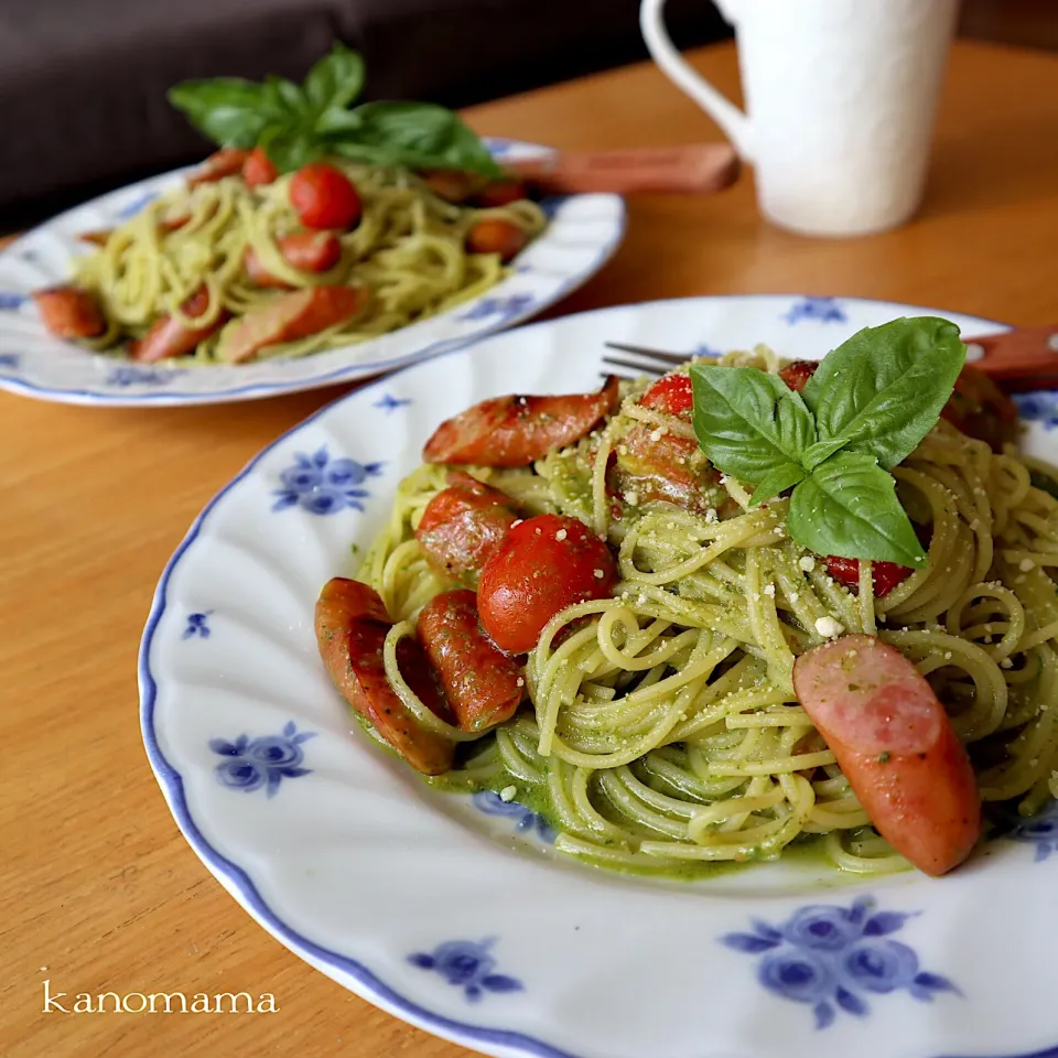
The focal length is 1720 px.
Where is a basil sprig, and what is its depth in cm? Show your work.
Pixel: (327, 120)
Endpoints: (169, 94), (486, 150)
Size in the image = sqrt((486 - 169)^2 + (150 - 94)^2) = 322 px
Real size: about 10.0 cm
Distance from the camera = focal length * real size / size in the image = 1720 * 10.0 / 322 = 53.4 cm
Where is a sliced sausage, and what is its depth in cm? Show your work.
Pixel: (893, 748)
Endpoints: (829, 643), (961, 861)
Size in the image = sqrt((961 - 829)^2 + (861 - 643)^2) = 255 px
Real size: about 4.3 cm
Distance from the camera = focal length * real size / size in the image = 1720 * 4.3 / 255 = 29.0 cm
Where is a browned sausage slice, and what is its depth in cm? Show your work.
Pixel: (519, 428)
Endpoints: (422, 452), (618, 401)
Size in the image = sqrt((618 - 422)^2 + (452 - 401)^2) = 203 px
Real size: about 4.4 cm
Distance from the camera = focal length * real size / size in the image = 1720 * 4.4 / 203 = 37.3 cm
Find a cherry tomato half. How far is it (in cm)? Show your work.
Pixel: (541, 578)
Endpoints: (484, 627), (594, 533)
Size in the image = sqrt((594 - 484)^2 + (627 - 533)^2) = 145 px
Real size: about 2.8 cm
Distance from the camera = focal length * real size / size in the image = 1720 * 2.8 / 145 = 33.2 cm
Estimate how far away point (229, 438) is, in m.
0.452
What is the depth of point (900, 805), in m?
0.283
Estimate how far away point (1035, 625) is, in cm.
33.2
